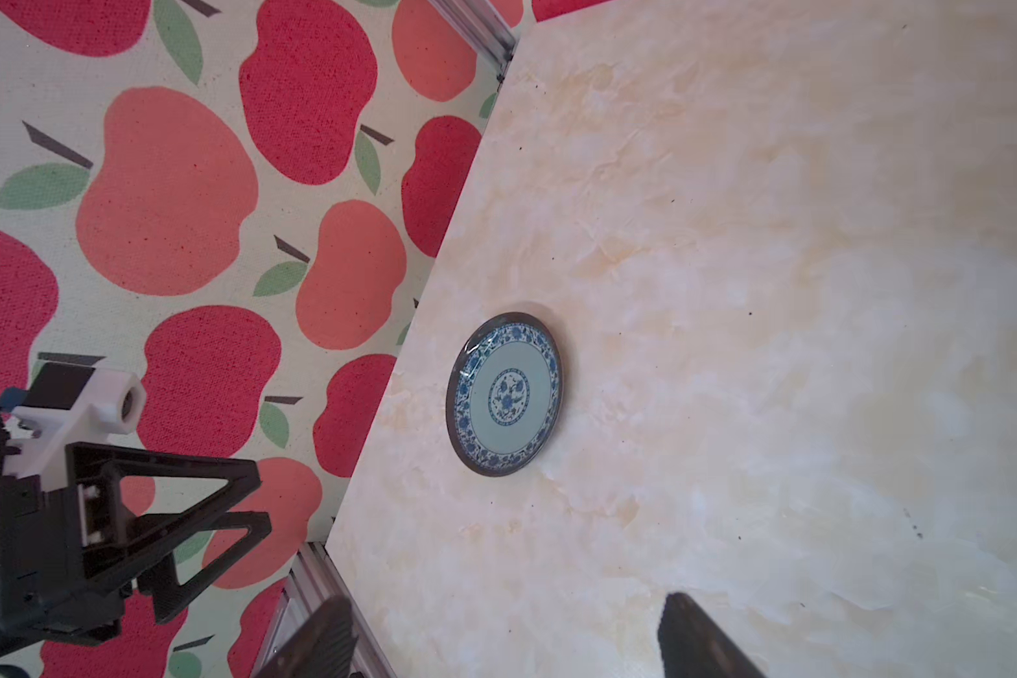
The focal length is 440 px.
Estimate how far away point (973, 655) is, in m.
0.204
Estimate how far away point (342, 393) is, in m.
0.623
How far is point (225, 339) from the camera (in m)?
0.506
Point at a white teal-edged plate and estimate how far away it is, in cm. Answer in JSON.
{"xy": [505, 385], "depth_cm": 43.9}
